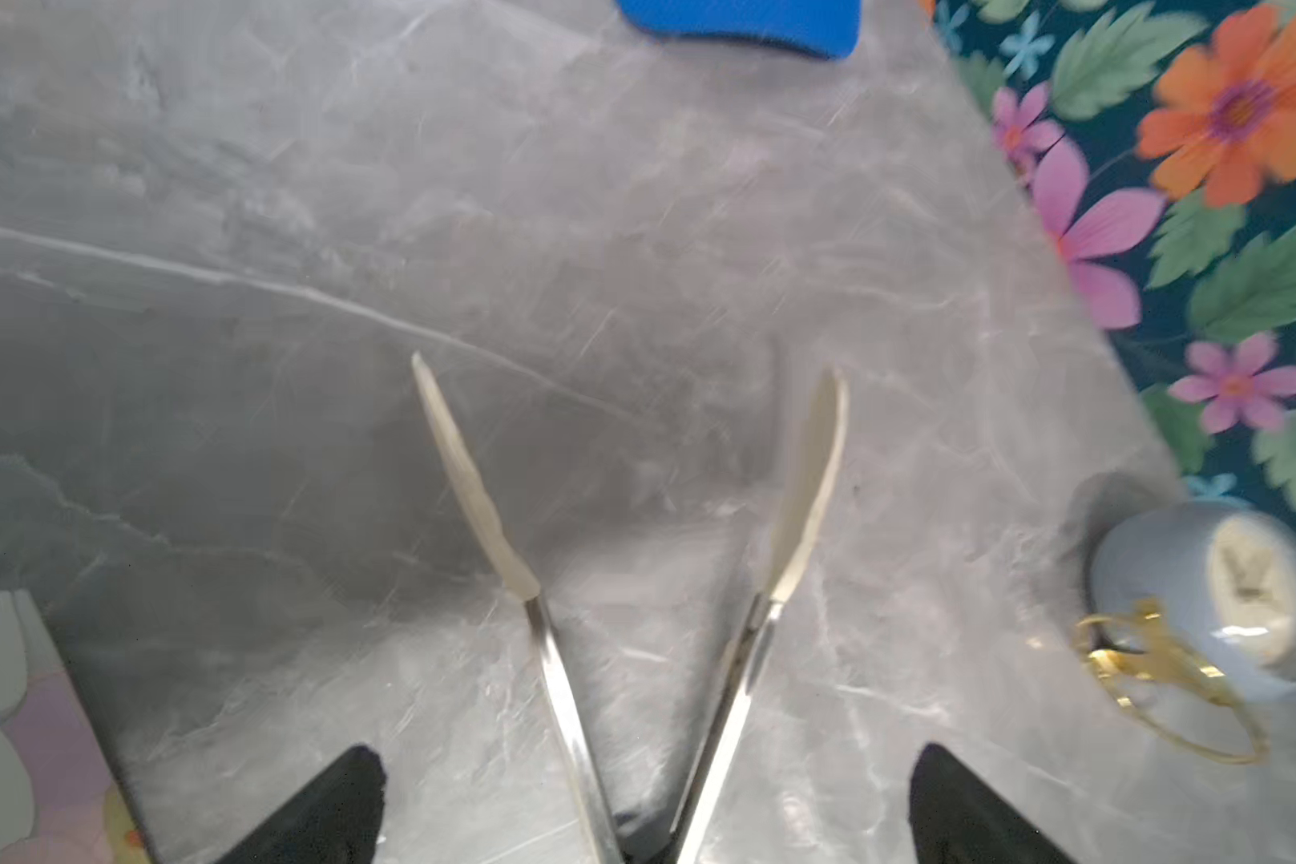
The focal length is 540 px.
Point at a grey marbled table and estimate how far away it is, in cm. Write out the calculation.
Position in the image: (329, 233)
Endpoints: (642, 36), (642, 805)
Size in the image = 805 - 36 = 769 px
Actual size ~ 37.6 cm
Depth = focal length * actual size / size in the image = 540 * 37.6 / 769 = 26.4 cm
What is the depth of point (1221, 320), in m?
0.327
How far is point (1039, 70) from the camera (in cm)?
36.5
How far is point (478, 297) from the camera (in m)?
0.261
